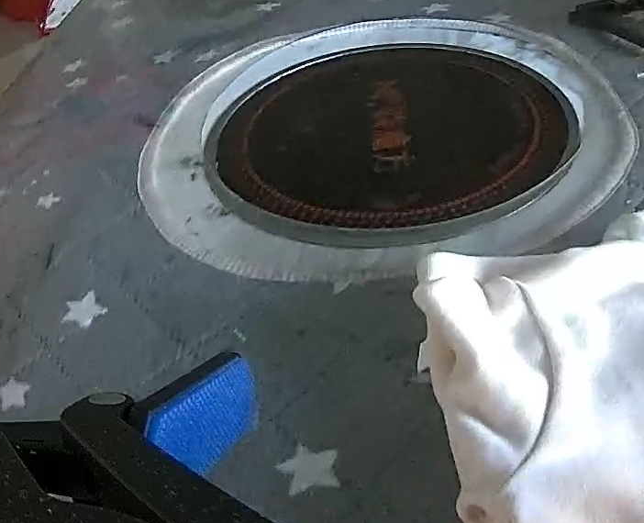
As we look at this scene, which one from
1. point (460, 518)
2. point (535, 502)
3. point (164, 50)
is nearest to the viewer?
point (535, 502)

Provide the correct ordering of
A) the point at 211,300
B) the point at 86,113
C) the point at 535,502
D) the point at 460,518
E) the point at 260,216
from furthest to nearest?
the point at 86,113, the point at 260,216, the point at 211,300, the point at 460,518, the point at 535,502

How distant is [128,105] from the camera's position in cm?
49.5

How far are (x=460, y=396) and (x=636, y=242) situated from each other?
0.11m

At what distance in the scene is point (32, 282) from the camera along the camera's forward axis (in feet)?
1.16

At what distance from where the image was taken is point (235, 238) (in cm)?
35.8

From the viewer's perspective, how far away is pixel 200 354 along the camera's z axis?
11.81 inches

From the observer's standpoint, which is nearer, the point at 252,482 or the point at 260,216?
the point at 252,482

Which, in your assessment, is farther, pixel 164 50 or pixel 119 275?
pixel 164 50

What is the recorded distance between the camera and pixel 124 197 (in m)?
0.40

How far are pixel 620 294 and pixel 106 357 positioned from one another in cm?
22.9

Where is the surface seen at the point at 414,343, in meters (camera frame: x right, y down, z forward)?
(0.038, 0.035, 0.286)

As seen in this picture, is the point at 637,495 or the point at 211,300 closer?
the point at 637,495

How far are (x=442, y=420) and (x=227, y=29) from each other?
17.29 inches

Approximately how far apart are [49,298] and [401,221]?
0.19m

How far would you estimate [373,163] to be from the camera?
15.52 inches

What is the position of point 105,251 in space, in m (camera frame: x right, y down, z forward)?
(-0.121, -0.003, 0.365)

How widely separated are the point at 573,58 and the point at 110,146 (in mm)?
338

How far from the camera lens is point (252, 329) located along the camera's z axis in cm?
30.7

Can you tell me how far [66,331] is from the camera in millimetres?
323

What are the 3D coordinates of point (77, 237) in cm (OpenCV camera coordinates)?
(-14.3, -1.1, 37.9)

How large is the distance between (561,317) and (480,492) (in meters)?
0.09

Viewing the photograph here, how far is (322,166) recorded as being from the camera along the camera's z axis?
0.40 meters
